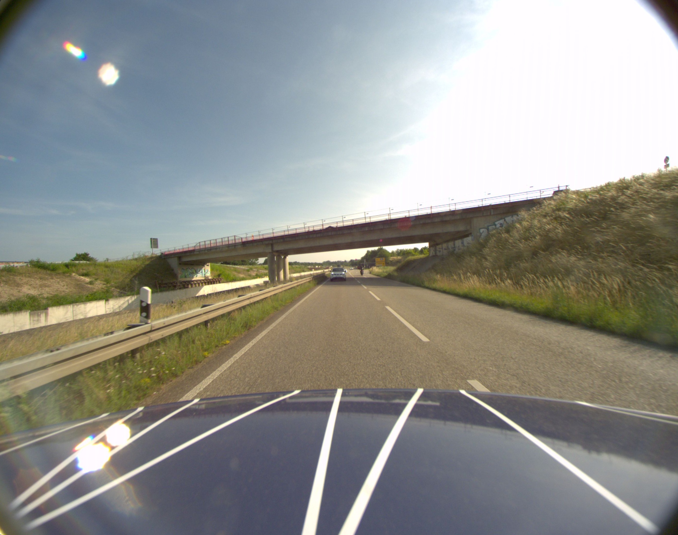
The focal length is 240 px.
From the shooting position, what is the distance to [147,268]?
179 ft

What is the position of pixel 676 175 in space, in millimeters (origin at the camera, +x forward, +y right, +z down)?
(11320, 15963, -4499)

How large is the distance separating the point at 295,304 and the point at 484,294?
8.39m

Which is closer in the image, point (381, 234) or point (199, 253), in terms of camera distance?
point (381, 234)

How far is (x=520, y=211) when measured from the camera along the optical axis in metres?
22.8

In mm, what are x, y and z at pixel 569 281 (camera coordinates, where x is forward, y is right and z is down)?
(9762, 9385, 475)

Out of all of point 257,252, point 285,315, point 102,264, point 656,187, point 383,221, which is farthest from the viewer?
point 102,264

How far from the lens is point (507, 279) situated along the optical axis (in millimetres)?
12910

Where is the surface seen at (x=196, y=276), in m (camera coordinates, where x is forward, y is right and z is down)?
(63.47, -38.40, 1.66)

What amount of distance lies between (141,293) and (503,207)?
5127cm

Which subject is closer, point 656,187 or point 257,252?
point 656,187

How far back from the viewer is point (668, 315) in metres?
4.57

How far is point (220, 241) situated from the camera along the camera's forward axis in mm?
47477

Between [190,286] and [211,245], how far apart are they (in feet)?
52.6

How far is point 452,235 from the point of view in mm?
30317

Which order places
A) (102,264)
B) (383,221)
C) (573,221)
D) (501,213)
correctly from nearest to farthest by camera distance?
(573,221) < (501,213) < (383,221) < (102,264)

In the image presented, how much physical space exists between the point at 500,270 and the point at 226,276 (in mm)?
79900

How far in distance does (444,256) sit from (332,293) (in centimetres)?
1799

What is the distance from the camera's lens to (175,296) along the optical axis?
44.6m

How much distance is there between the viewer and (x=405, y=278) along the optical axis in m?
23.3

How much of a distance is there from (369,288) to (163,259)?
6209cm

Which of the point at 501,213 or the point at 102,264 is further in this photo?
the point at 102,264

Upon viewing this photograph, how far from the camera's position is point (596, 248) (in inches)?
424
